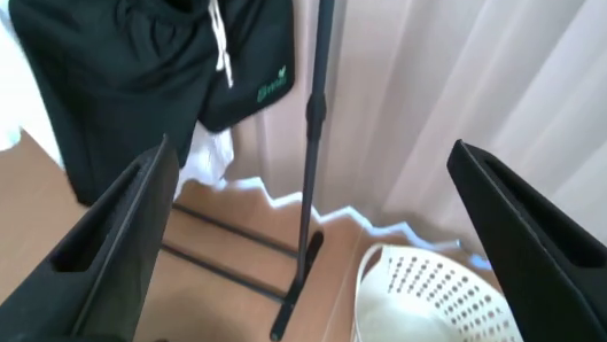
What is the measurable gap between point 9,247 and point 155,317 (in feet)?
1.962

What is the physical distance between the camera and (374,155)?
3.658ft

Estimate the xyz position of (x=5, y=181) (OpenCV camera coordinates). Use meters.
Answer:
(-1.161, 0.043, 1.355)

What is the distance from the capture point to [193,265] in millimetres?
1213

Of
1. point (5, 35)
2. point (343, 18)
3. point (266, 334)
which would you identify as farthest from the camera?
point (266, 334)

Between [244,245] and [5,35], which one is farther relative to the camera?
[244,245]

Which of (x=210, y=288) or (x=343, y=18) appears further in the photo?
(x=210, y=288)

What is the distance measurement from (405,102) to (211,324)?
85.3 cm

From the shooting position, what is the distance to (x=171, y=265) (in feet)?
3.964

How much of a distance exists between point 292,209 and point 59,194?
2.910 feet

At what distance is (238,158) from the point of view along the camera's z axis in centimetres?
133.4

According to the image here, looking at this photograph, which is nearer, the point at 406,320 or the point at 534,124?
the point at 534,124

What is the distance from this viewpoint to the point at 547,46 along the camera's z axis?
68.3cm

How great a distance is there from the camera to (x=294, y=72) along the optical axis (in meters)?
0.936

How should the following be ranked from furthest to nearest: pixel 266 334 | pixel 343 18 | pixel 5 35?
1. pixel 266 334
2. pixel 343 18
3. pixel 5 35

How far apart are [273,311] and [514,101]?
34.56 inches

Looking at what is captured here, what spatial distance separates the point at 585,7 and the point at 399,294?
905 millimetres

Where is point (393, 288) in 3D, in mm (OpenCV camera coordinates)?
(286, 378, 1194)

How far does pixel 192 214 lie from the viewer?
1300 millimetres

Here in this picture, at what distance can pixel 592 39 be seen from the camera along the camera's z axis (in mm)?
644

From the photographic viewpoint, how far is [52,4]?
589mm

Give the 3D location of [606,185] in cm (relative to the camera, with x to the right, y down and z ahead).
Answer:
(70.3, 3.3, 87.7)

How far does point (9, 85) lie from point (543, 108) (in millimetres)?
1062
